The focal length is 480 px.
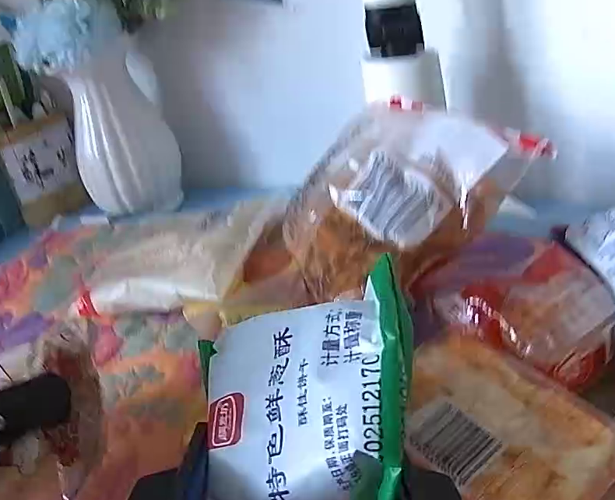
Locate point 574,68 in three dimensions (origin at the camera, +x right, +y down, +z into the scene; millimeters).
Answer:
(172, -124, 261)

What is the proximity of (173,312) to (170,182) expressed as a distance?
17.9 centimetres

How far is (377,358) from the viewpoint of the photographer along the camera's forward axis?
3.97 inches

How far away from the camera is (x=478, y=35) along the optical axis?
28.3cm

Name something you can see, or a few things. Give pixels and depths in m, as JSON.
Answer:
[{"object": "biscuit packet", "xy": [77, 432], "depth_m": 0.146}]

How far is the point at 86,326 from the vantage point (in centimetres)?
27.0

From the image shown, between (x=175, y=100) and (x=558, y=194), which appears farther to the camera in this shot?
(x=175, y=100)

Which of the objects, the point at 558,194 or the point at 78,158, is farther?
the point at 78,158

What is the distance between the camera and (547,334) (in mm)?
153

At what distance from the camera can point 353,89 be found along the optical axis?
34.6 cm

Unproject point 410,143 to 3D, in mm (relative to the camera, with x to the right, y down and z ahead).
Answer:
(39, -41, 179)

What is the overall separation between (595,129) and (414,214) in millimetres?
202

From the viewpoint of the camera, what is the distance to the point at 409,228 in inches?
6.53

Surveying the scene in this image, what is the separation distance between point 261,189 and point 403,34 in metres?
0.22

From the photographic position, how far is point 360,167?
0.18m

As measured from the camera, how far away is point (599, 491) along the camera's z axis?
10.3 centimetres

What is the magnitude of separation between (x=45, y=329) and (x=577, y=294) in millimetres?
302

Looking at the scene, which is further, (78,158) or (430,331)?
(78,158)
